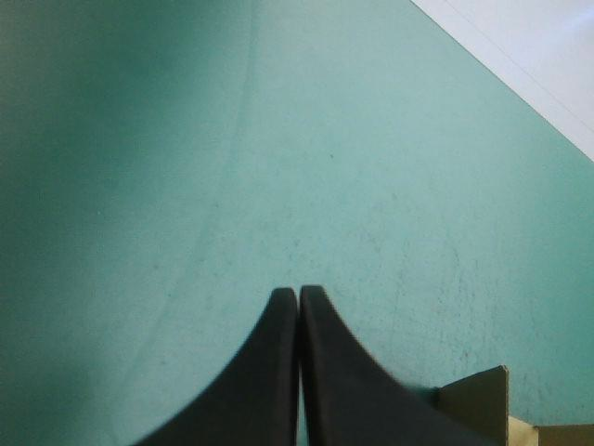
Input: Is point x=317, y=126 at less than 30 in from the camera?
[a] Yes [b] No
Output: [a]
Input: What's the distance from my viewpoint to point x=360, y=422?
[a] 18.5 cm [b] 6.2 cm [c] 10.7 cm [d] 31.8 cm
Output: [b]
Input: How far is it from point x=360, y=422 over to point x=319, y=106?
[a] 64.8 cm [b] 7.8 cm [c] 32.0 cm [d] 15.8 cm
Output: [c]
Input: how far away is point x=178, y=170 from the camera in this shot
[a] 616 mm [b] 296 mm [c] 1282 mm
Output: [b]
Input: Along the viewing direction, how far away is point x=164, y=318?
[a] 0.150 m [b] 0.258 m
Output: [b]
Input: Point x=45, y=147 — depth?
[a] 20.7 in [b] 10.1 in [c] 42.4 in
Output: [b]
